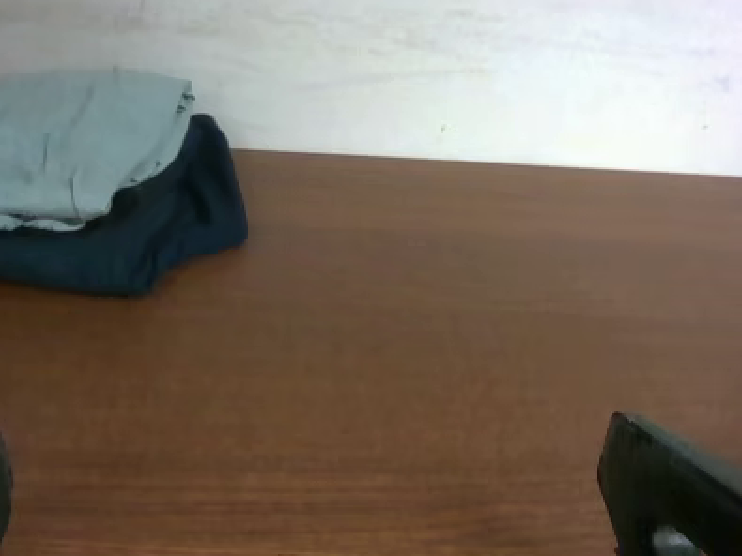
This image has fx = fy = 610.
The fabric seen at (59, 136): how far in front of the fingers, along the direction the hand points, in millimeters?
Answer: roughly 344 mm
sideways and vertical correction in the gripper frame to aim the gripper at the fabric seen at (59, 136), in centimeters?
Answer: 17.8 cm to the left / 5.6 cm down
